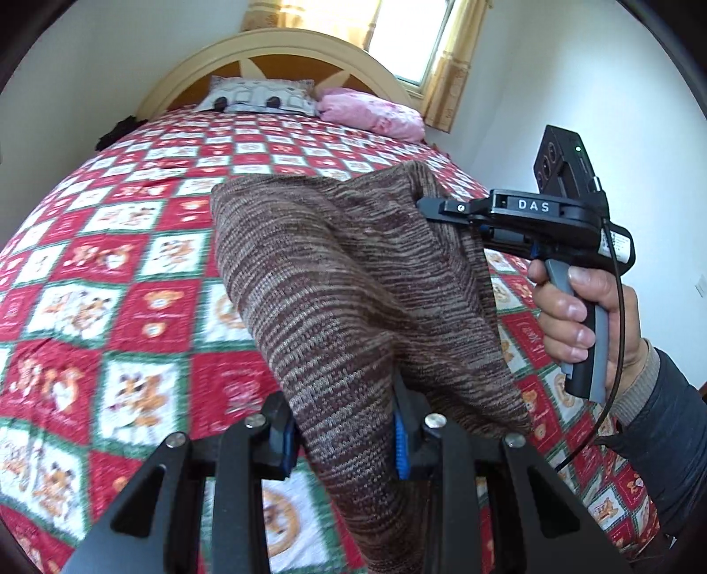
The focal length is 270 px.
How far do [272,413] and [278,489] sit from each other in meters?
0.108

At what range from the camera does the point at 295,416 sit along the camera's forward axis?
3.25 inches

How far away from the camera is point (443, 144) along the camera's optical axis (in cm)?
172.4

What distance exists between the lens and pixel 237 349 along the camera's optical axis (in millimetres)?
214

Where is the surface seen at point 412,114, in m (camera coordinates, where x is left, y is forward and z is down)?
(-0.371, 1.186, -1.022)

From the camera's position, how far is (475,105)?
1513 mm

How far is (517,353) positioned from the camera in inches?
11.11

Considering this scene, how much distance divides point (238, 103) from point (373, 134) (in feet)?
2.225

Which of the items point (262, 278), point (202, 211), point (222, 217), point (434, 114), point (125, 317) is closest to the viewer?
point (262, 278)

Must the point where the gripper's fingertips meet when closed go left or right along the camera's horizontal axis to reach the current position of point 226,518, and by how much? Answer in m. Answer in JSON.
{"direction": "left", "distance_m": 0.025}

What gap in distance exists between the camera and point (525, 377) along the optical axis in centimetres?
25.5

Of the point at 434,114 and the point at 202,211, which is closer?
the point at 202,211

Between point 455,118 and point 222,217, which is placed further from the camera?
point 455,118

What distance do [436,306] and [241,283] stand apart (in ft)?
0.376

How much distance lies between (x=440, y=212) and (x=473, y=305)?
7.2 cm

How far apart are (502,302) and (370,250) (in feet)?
0.989

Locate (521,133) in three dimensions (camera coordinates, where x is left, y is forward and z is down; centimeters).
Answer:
(-132.4, 140.8, -125.7)

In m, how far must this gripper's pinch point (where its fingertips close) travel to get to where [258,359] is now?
0.110

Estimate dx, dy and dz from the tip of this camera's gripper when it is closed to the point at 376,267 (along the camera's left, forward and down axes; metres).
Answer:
(-0.019, 0.027, -0.054)

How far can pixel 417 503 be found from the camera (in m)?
0.083

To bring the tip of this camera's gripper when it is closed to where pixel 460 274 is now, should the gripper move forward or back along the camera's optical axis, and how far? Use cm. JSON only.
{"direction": "forward", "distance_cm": 4.6}

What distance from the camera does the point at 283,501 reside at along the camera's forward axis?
0.136 meters

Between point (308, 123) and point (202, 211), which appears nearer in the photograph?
point (202, 211)

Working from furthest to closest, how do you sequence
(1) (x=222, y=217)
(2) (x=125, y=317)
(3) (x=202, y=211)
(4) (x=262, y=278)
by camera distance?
(3) (x=202, y=211) > (2) (x=125, y=317) > (1) (x=222, y=217) > (4) (x=262, y=278)

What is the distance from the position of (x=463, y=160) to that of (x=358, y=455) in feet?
7.847

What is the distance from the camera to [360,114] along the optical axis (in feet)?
3.583

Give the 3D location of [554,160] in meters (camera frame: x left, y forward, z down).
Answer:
(-0.176, 0.152, -0.118)
